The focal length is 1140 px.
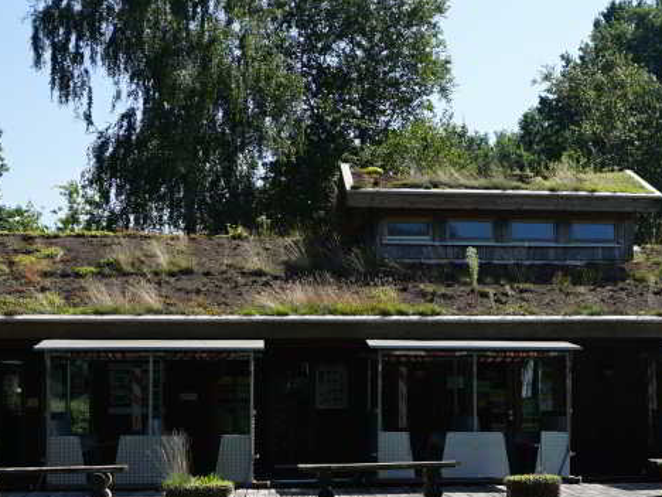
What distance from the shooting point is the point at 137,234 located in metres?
20.6

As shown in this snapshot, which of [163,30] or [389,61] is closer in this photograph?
[163,30]

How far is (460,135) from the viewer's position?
38.1 metres

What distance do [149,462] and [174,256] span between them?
5.20 metres

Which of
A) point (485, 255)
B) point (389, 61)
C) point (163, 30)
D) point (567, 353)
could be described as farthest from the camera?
point (389, 61)

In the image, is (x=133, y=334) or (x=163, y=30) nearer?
(x=133, y=334)

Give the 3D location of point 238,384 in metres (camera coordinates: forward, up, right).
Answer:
(16.95, -2.02, -1.36)

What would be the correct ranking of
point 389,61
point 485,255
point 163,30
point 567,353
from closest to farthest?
point 567,353 < point 485,255 < point 163,30 < point 389,61

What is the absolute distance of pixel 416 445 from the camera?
652 inches

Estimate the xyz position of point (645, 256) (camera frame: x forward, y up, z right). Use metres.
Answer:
(20.32, -0.15, 5.70)

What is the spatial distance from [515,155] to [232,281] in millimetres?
28369

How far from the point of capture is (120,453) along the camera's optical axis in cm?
1481

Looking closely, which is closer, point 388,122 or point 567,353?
point 567,353

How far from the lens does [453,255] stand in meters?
19.6

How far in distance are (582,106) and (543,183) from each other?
2097 cm

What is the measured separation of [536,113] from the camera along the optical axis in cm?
4863

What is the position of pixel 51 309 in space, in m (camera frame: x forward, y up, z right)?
(15.85, -0.84, -3.78)

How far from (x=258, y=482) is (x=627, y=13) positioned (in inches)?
1674

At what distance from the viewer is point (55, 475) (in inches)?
581

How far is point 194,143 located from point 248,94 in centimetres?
218

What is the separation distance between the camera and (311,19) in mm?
36594

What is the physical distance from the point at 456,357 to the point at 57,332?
221 inches

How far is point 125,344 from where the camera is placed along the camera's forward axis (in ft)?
49.6
